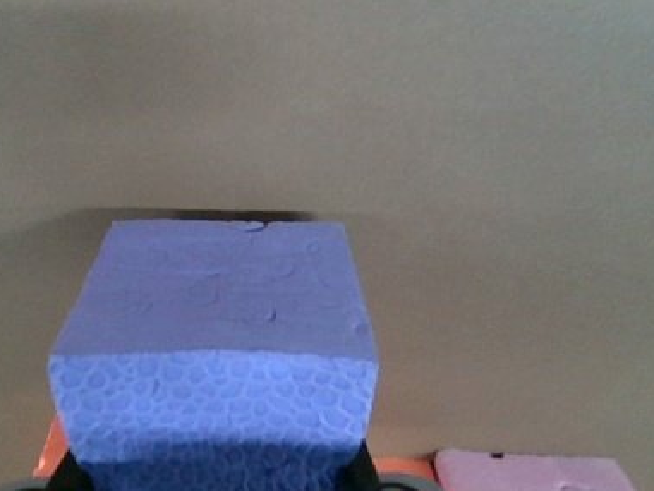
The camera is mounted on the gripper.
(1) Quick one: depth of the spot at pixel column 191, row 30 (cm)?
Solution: It's 16.3 centimeters away.
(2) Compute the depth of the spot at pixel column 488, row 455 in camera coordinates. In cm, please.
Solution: Maybe 22.9 centimeters.
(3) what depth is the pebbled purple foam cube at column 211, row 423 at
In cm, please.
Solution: About 12.2 centimeters.
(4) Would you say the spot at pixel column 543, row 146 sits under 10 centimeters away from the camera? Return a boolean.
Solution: False
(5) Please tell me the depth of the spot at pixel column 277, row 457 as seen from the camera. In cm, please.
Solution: The spot at pixel column 277, row 457 sits about 12.6 centimeters away.
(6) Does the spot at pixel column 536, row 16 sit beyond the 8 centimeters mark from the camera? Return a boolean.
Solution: True
